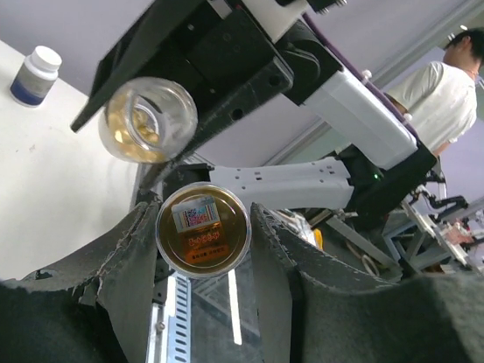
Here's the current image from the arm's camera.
Guess the length of the small white bottle. In cm, please. A rough figure will do.
9 cm

